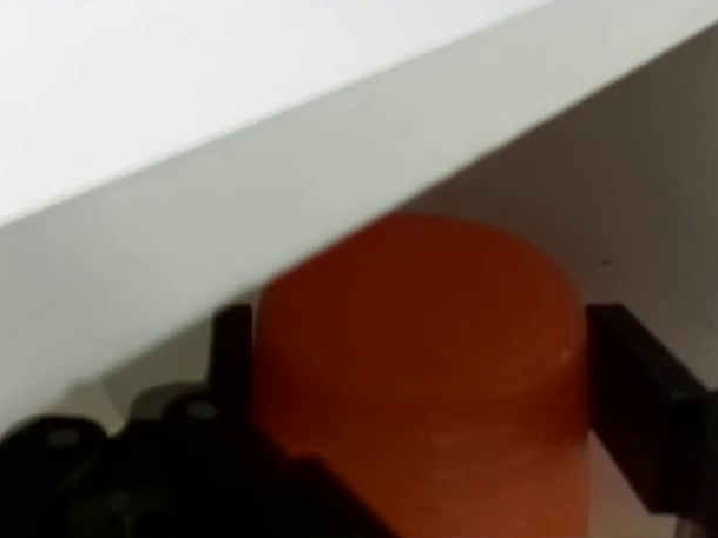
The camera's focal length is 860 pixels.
> What's the depth of the orange cup located at <442, 409> in this frame?
(A) 43 centimetres
(B) 25 centimetres
(C) 14 centimetres
C
> What's the depth of point <360, 99> in this frame?
(A) 5 centimetres
(B) 8 centimetres
B
> What's the depth of point <450, 81> in this frame?
(A) 9 centimetres
(B) 17 centimetres
(C) 2 centimetres
(D) 5 centimetres
A
> What's the depth of point <153, 284> in this frame?
(A) 6 centimetres
(B) 13 centimetres
(C) 9 centimetres
(D) 4 centimetres
A
